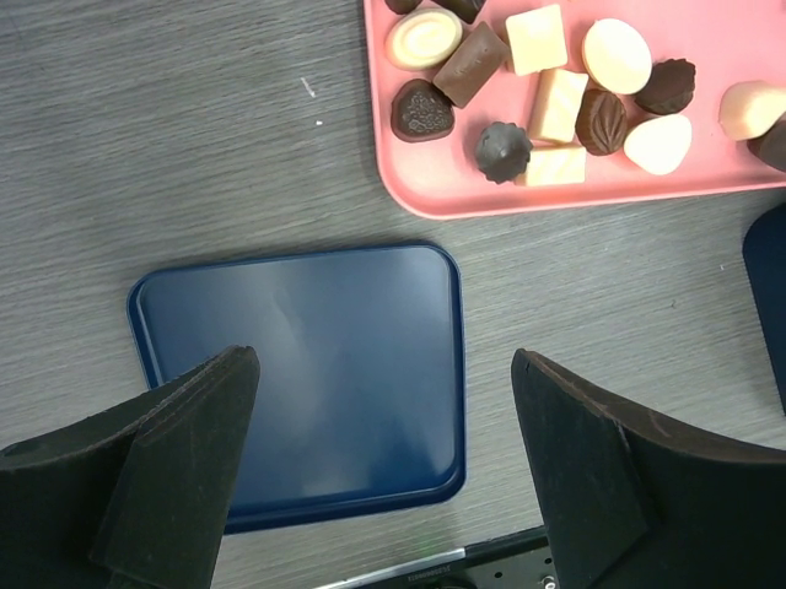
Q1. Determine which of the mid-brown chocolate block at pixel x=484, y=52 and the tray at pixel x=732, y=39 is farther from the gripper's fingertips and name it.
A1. the tray

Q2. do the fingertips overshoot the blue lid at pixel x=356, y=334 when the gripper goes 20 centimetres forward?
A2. yes

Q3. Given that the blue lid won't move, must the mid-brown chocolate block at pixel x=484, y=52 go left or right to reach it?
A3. left

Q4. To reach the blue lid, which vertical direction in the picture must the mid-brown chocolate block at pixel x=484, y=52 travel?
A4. down

